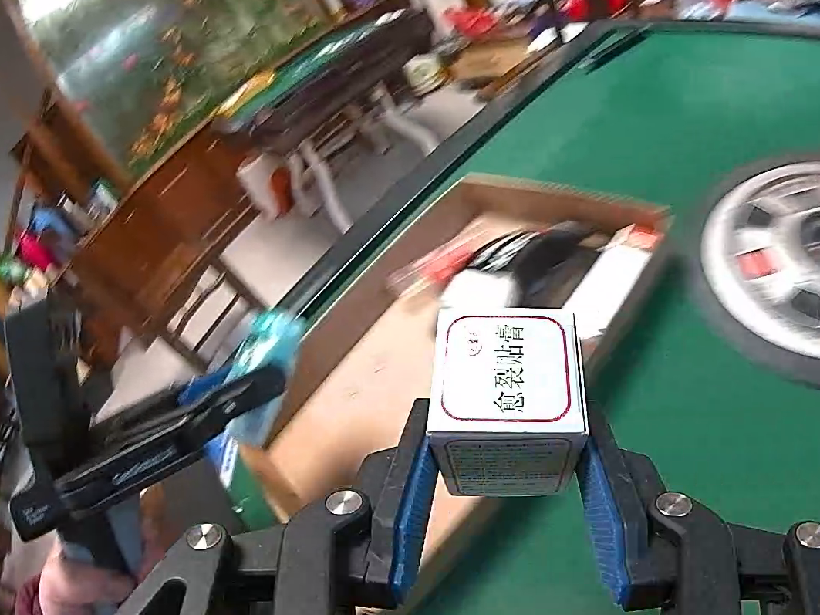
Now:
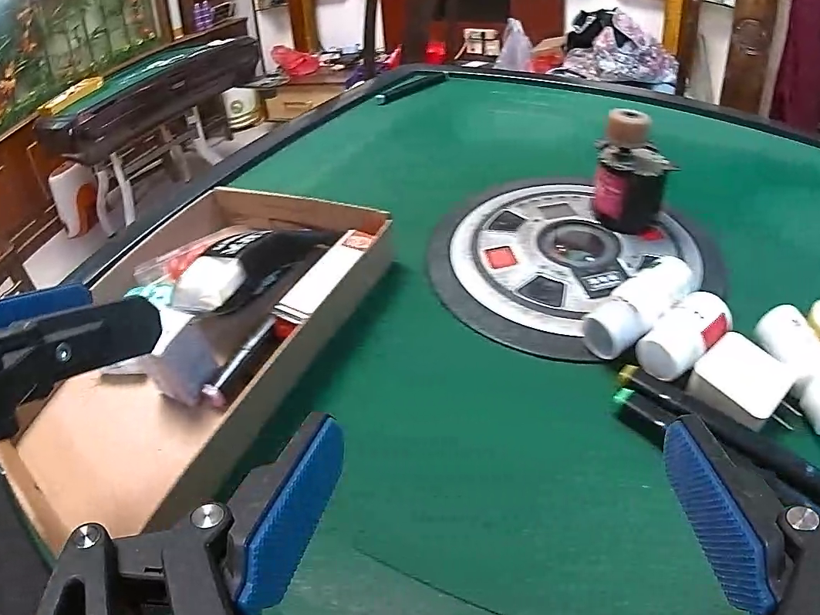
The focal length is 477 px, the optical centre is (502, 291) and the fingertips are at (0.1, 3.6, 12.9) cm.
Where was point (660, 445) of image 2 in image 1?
out of view
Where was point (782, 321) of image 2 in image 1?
out of view
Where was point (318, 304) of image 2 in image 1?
[610, 319]
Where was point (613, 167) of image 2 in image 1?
out of view
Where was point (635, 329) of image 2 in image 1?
out of view
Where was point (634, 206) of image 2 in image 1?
out of view
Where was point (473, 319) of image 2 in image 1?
[733, 340]
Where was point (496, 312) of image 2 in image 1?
[754, 332]
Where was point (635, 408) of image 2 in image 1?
out of view
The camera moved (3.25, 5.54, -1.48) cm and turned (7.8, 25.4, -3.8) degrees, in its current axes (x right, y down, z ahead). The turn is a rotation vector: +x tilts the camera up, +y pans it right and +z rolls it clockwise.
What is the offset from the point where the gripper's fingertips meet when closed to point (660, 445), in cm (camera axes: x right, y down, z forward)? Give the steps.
Match in image 1: out of view, so can't triangulate
Depth ≈ 22.7 cm
Right of the camera ≈ 8.1 cm
Down from the camera ≈ 7.9 cm
Offset = (right, down, depth) - fingertips = (8.1, 7.9, 22.7) - (0.1, 3.6, 12.9) = (8.0, 4.3, 9.8) cm
Would closing now pinch that exact spot? no
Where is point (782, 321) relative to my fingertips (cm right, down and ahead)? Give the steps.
Match in image 1: out of view, so can't triangulate
Depth ≈ 25.2 cm
Right of the camera ≈ 17.0 cm
Down from the camera ≈ 1.8 cm
Offset = (right, down, depth) - fingertips = (17.0, 1.8, 25.2) - (0.1, 3.6, 12.9) = (16.9, -1.8, 12.3) cm
Would closing now pinch that exact spot? no
